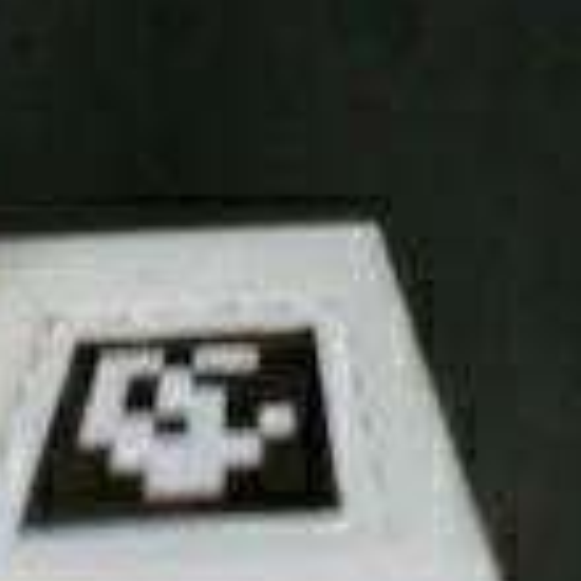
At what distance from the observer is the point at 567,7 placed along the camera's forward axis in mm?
131

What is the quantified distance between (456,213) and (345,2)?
27 millimetres

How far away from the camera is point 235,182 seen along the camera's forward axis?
0.438 ft

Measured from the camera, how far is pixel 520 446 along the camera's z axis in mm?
145

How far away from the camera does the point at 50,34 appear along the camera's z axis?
128 millimetres

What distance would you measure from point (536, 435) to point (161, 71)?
7.2cm

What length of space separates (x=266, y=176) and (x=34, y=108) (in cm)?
3.7

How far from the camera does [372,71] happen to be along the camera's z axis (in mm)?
132

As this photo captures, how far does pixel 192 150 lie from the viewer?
0.434ft

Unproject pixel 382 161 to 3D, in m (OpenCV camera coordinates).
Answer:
(0.015, -0.012, 0.134)

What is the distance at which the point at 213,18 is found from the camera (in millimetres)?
129

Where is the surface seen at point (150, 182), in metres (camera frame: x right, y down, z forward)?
(-0.022, -0.010, 0.133)

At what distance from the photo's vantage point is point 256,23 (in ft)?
0.42

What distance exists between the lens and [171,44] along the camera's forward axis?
129 millimetres

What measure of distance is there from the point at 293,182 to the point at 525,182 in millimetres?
38

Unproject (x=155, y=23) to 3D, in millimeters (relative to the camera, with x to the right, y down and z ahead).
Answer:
(-21, -23, 128)

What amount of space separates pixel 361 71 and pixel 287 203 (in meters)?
0.02
